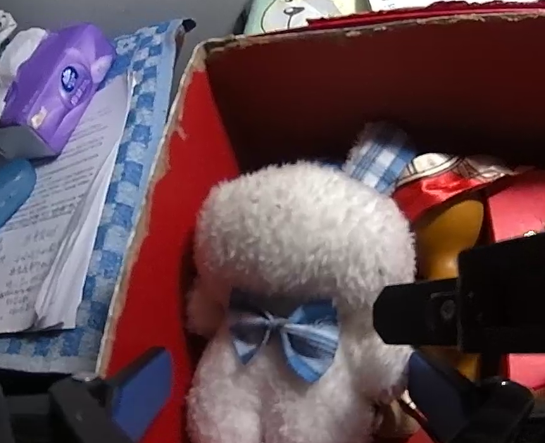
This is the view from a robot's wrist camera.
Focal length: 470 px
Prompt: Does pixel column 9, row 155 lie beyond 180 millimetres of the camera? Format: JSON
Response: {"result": true}

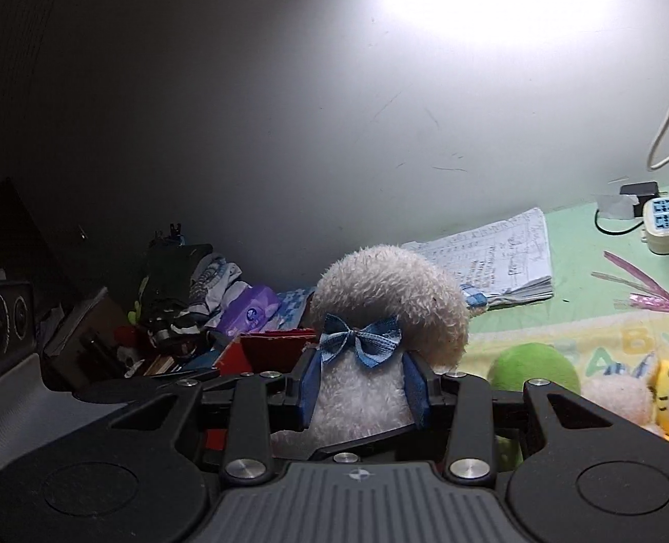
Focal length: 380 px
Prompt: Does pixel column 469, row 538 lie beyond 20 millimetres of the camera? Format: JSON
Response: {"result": true}

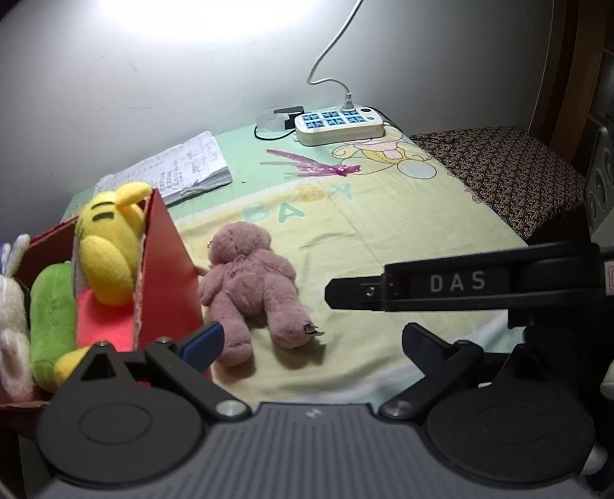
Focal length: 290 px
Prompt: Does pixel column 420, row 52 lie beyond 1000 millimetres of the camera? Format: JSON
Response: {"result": false}

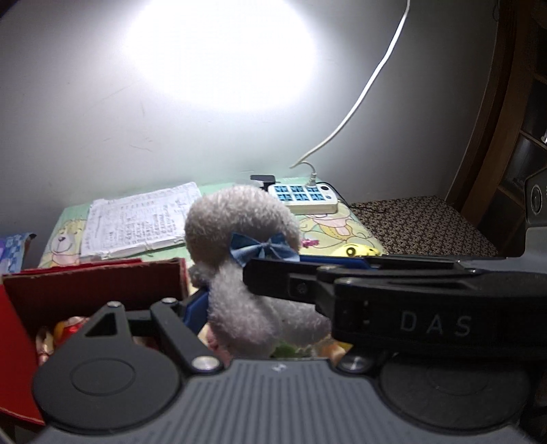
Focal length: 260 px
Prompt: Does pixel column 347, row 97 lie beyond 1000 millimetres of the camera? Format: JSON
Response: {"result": false}

